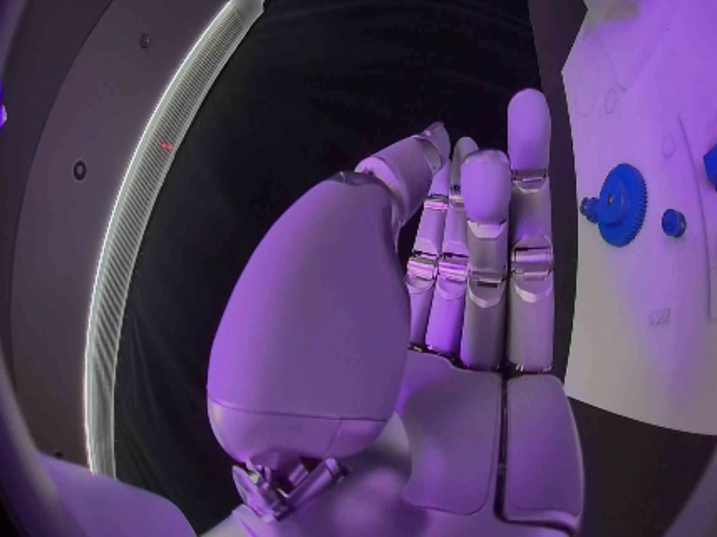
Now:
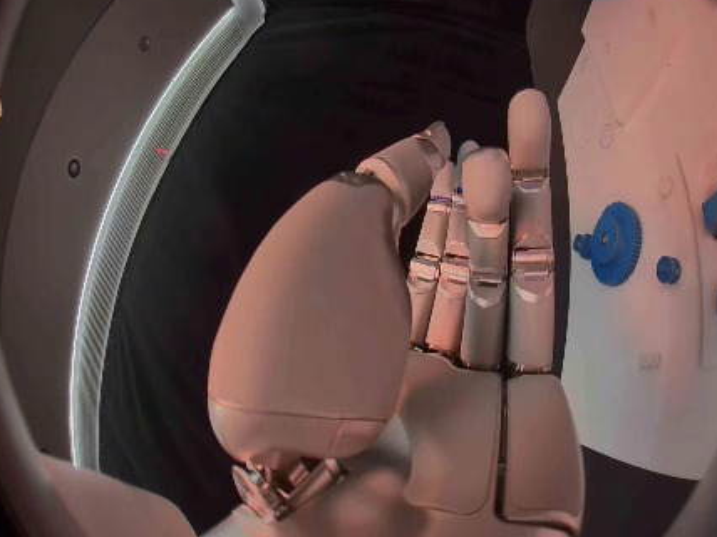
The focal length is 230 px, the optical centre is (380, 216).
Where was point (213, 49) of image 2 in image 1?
[213, 42]
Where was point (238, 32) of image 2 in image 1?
[238, 23]
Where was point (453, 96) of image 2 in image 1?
[456, 74]
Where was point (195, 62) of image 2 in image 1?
[195, 56]
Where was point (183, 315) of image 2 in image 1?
[194, 306]
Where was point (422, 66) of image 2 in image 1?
[425, 45]
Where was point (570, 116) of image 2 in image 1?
[574, 85]
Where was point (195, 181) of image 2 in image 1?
[201, 173]
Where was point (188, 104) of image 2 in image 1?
[190, 98]
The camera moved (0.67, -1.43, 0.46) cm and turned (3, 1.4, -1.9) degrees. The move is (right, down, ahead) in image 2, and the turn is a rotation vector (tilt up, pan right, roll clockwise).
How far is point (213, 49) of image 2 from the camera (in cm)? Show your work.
In image 1: (213, 42)
Lens distortion: too large to triangulate
Depth by eye ≈ 106.3 cm
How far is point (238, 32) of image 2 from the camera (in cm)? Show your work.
In image 1: (238, 23)
Lens distortion: too large to triangulate
Depth by eye ≈ 116.8 cm
